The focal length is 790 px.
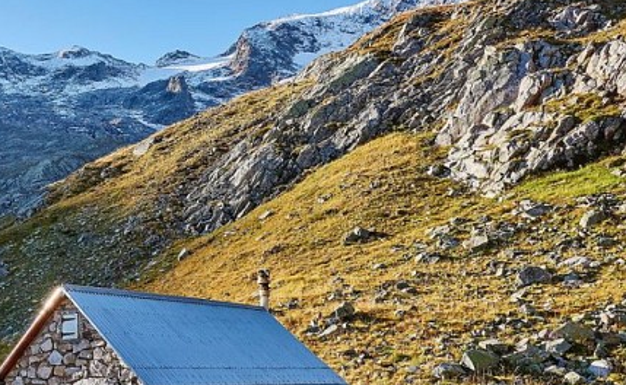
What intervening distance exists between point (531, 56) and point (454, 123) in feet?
25.7

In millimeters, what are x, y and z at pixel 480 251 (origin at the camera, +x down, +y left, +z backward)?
(3071, -8478, -42068)

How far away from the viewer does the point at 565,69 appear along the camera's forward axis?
59191 mm

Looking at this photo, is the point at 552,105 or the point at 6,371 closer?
the point at 6,371

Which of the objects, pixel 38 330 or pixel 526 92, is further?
pixel 526 92

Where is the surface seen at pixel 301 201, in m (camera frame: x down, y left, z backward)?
(0.74, 0.95, -60.01)

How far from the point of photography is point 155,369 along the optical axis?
53.4 ft

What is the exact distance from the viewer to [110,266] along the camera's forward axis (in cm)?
6025

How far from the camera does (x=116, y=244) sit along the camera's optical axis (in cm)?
6419

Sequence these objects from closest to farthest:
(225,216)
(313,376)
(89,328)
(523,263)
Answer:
1. (89,328)
2. (313,376)
3. (523,263)
4. (225,216)

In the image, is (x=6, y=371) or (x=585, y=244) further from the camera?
(x=585, y=244)

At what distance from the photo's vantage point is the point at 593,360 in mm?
27988

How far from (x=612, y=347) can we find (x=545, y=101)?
103ft

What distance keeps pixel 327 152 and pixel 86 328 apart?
53601 millimetres

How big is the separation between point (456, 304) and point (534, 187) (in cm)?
1553

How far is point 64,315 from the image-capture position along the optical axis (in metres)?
17.5

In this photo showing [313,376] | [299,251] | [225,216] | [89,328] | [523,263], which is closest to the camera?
[89,328]

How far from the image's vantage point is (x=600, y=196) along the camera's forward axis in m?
43.4

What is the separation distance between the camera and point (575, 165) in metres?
49.5

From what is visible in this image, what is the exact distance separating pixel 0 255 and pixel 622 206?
159 ft

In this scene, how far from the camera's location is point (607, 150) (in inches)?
1946

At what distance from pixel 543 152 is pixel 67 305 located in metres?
38.8

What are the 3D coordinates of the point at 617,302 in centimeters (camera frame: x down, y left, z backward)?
(416, -1127, -3129)
